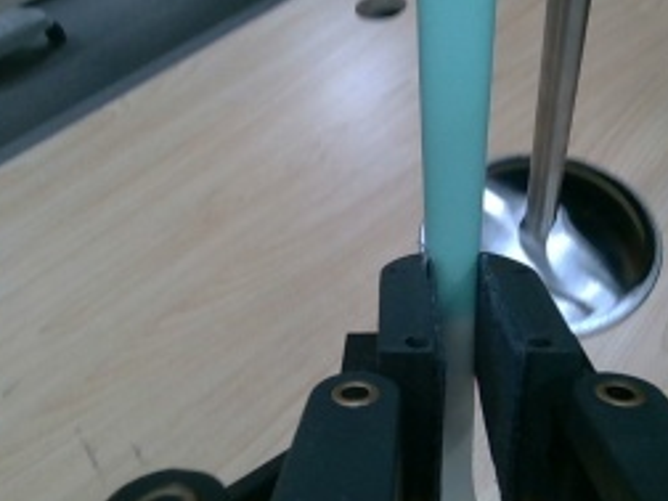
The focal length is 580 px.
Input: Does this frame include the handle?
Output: Yes
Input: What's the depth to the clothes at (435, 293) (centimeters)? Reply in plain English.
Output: I don't see the clothes anywhere in the frame.
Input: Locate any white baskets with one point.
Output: The camera can't see the white baskets from here.
